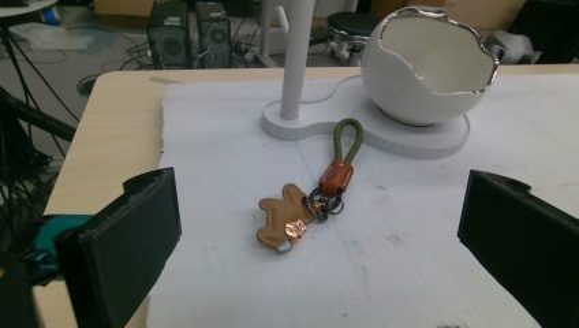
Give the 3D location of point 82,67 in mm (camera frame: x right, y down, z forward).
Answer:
(-1205, -560, 1718)

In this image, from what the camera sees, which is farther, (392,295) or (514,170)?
(514,170)

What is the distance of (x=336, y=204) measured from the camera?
23.8cm

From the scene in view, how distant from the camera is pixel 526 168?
321 millimetres

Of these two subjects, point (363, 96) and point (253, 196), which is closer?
point (253, 196)

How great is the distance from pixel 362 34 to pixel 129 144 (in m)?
1.19

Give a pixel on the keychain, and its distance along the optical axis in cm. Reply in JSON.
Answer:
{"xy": [305, 205], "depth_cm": 23.0}

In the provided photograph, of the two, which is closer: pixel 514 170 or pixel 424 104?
pixel 424 104

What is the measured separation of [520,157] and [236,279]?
343 mm

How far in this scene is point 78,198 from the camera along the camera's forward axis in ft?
0.81

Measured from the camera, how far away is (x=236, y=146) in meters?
0.29

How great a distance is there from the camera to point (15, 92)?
4.780ft

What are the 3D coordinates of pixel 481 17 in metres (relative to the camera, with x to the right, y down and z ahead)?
(1.726, -1.304, 2.617)

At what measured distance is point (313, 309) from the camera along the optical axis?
18.3 cm

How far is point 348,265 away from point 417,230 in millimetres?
72

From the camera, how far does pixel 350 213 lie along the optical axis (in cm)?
24.5

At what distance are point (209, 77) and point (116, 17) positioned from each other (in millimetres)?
2310

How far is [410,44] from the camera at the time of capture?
348 millimetres
